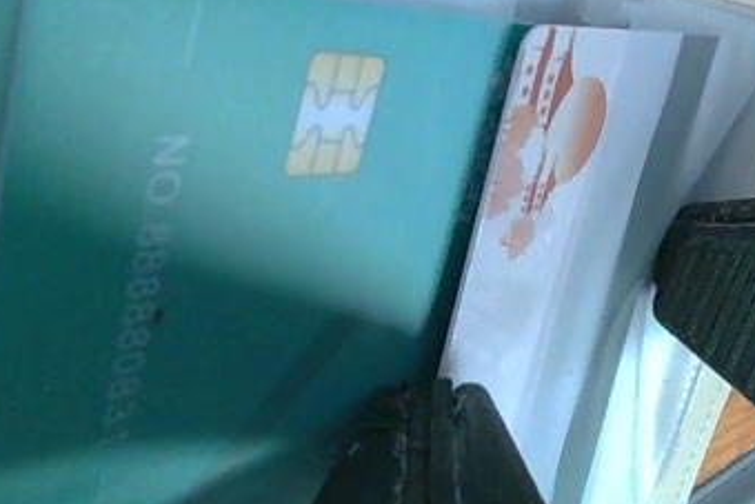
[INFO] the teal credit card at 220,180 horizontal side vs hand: Left.
